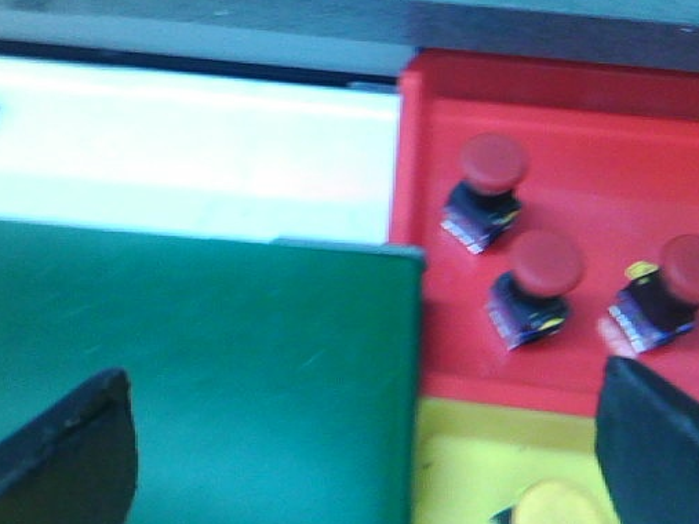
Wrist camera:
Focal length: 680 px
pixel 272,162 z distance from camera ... 465 millimeters
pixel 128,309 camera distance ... 335 millimeters
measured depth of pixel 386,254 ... 350 millimeters
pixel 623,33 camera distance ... 409 millimeters
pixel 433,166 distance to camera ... 462 millimeters
